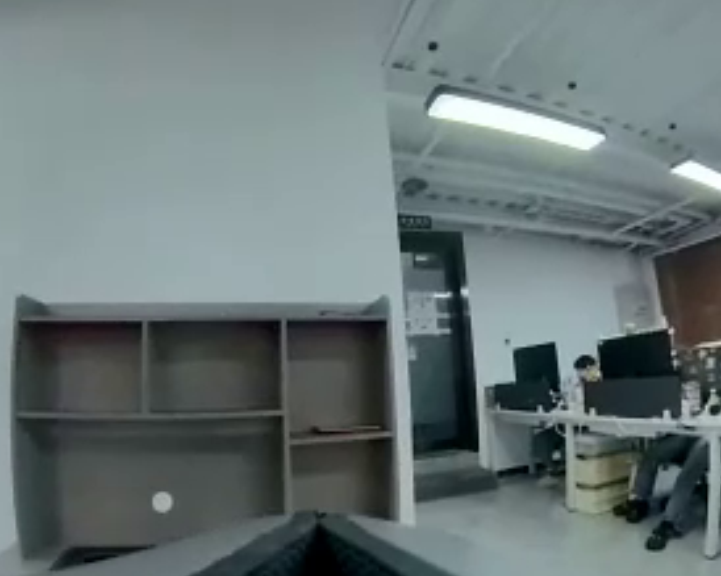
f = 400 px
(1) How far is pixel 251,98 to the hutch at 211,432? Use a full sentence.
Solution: From pixel 251,98 to the hutch at 211,432 it is 98.4 centimetres.
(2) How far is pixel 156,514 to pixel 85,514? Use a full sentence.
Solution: From pixel 156,514 to pixel 85,514 it is 18.6 centimetres.
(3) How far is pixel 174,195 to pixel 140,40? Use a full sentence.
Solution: From pixel 174,195 to pixel 140,40 it is 62.8 centimetres.
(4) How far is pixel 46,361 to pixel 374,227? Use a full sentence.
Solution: From pixel 46,361 to pixel 374,227 it is 95.6 centimetres.
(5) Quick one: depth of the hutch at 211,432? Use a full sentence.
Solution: The hutch at 211,432 is at a depth of 88.2 centimetres.
